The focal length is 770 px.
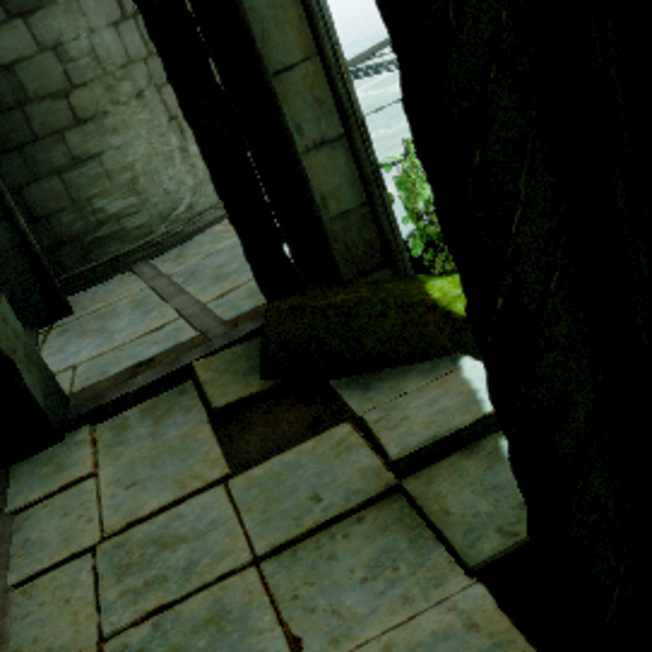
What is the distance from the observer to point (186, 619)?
339cm

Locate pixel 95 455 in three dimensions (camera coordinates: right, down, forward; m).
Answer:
(-1.55, 0.90, 5.18)

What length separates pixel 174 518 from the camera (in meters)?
4.14

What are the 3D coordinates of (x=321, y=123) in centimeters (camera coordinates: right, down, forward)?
(-2, -134, 545)

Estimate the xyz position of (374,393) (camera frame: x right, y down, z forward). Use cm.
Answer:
(30, 43, 468)

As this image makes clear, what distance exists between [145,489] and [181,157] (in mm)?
6301

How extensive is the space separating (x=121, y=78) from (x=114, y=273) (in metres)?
2.23

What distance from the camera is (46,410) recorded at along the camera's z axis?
548cm

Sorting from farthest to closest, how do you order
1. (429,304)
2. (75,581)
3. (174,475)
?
(429,304) → (174,475) → (75,581)

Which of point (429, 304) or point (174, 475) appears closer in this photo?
point (174, 475)

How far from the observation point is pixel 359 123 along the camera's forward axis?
5.65 m

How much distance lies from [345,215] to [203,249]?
12.6 feet

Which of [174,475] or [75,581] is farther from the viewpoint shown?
[174,475]

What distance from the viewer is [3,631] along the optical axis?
3.77m

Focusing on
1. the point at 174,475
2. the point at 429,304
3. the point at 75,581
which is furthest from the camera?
the point at 429,304

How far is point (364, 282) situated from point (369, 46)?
49.8 ft

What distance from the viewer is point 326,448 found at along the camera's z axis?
13.9ft

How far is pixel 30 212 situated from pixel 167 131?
191 centimetres

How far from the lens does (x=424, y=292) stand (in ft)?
16.6

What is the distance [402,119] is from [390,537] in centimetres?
912

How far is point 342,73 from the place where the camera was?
552cm

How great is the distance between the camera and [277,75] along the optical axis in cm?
528
